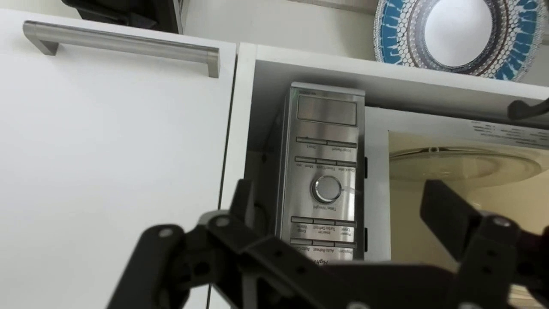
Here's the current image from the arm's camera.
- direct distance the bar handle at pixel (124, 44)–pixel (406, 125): 0.327 m
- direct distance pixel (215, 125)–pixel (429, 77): 0.253 m
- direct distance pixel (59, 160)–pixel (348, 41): 0.714 m
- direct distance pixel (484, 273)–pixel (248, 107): 0.270 m
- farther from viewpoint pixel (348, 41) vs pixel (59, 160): pixel (348, 41)
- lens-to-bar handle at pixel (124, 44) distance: 0.289 m
